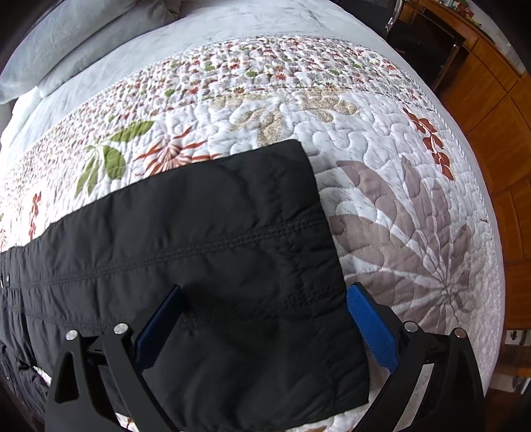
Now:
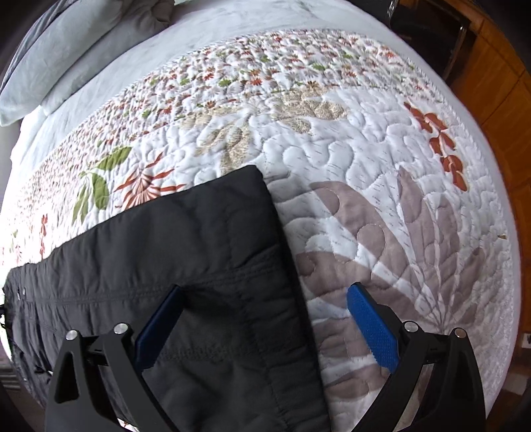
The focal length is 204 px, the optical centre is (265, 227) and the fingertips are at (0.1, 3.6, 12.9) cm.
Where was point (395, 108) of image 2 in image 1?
[396, 111]
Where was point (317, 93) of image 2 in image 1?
[334, 93]
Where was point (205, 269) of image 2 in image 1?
[253, 224]
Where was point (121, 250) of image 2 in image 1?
[147, 213]
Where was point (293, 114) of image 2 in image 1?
[317, 106]
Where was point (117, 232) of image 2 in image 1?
[143, 195]
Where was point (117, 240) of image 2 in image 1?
[142, 203]
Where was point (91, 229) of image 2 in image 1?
[103, 197]
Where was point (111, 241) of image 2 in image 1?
[132, 205]
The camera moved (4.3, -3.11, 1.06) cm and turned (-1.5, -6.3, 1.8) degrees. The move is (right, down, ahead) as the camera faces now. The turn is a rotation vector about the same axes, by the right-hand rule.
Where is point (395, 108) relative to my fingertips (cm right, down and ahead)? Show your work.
Same point in image 1: (396, 111)
Lens distortion: too large to triangulate
Estimated depth: about 14.6 cm
Right of the camera: about 12.8 cm
Down from the camera: about -11.7 cm
Offset = (right, down, depth) - fingertips = (12.8, -11.7, 14.6) - (0.1, 3.6, 12.9) = (12.7, -15.3, 1.7) cm
Between the fingers? no
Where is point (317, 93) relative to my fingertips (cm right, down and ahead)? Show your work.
Same point in image 1: (334, 93)
Lens distortion: too large to triangulate
Estimated depth: about 15.9 cm
Right of the camera: about 4.9 cm
Down from the camera: about -12.6 cm
Offset = (right, down, depth) - fingertips = (4.9, -12.6, 15.9) - (0.1, 3.6, 12.9) = (4.8, -16.2, 3.0) cm
Between the fingers? no
